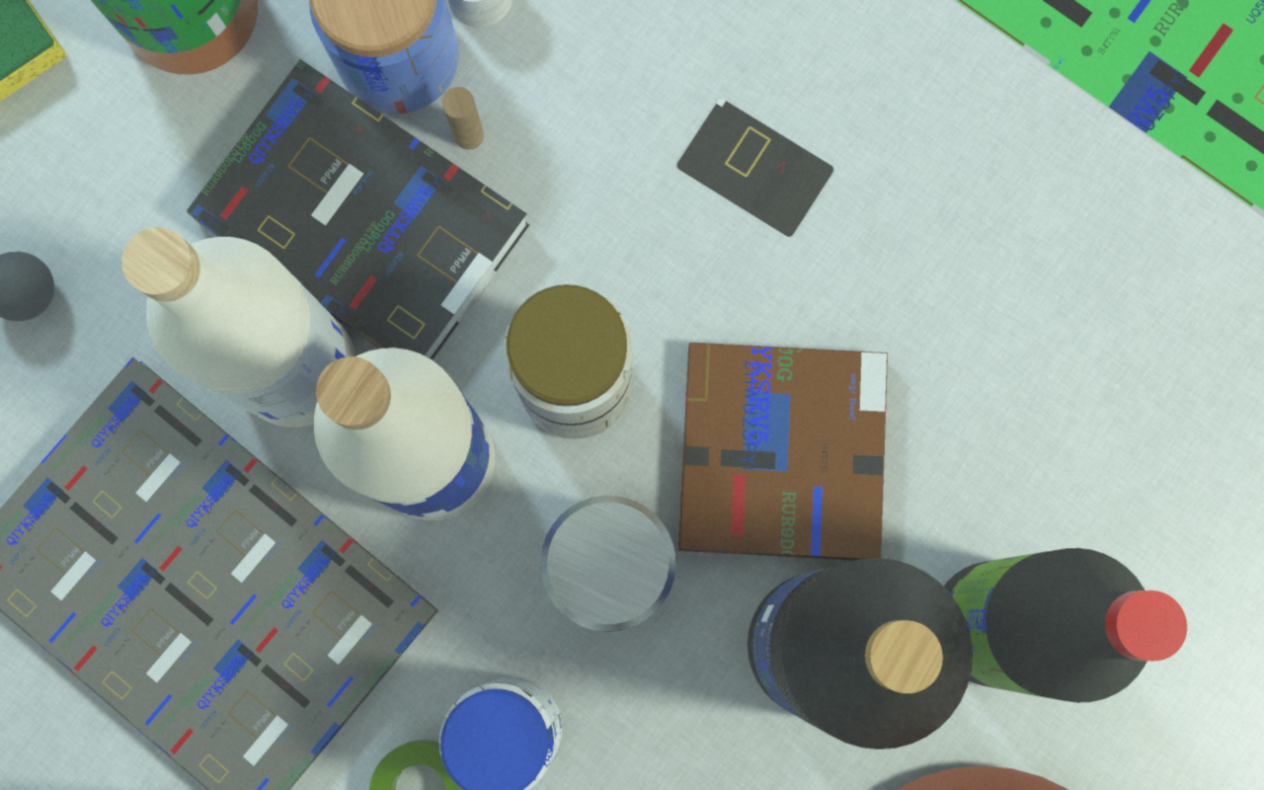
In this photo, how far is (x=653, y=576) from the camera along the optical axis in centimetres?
88.4

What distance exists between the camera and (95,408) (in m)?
0.99

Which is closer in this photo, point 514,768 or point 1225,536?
point 514,768

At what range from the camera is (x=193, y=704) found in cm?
96.5

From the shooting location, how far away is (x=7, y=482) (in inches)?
39.40

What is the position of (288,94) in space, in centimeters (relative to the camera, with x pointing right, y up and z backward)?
(-21.1, 18.5, -100.4)

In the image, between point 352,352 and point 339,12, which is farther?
point 352,352

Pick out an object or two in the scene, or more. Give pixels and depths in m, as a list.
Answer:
- bottle [235,322]: 0.787 m
- book [361,213]: 0.994 m

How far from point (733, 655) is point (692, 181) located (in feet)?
0.97

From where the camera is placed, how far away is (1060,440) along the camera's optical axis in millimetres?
1006

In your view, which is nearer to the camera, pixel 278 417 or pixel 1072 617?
pixel 1072 617

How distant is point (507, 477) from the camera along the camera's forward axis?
3.287 feet

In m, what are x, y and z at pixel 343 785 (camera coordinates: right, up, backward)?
(-0.173, -0.234, -0.976)

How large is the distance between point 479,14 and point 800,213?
0.24 metres

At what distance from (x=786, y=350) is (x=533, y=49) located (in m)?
0.25

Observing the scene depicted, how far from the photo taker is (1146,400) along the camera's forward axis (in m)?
1.01

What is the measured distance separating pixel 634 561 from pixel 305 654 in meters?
0.22

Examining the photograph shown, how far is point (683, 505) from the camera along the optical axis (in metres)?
0.98
